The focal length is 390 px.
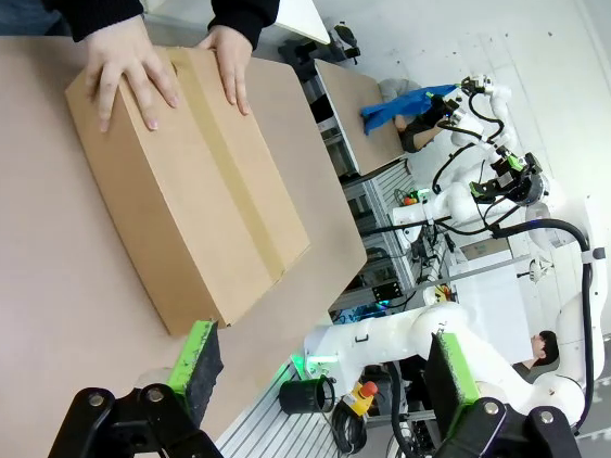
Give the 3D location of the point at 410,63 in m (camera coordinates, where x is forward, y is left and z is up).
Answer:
(2.871, -0.836, 1.318)

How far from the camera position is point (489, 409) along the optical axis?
0.089 metres

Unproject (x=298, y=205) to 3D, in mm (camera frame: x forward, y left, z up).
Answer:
(850, 14, 50)

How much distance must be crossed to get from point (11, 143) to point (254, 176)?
33.2 cm

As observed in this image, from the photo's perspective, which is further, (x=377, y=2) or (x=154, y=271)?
(x=377, y=2)

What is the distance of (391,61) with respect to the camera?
2.925 m

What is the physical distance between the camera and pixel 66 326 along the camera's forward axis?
359 mm

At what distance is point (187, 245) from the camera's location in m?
0.407

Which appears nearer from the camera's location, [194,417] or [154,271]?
[194,417]

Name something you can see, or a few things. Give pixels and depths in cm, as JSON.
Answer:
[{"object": "box", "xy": [191, 204], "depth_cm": 43.2}]

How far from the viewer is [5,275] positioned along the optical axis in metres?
0.314

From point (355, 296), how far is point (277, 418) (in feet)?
4.241

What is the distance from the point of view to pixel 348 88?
1937 mm

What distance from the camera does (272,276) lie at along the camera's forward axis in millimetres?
520

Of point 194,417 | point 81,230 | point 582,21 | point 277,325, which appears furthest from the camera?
point 582,21

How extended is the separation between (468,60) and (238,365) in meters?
2.940

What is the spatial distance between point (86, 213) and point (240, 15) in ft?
1.242

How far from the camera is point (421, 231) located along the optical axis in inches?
79.05
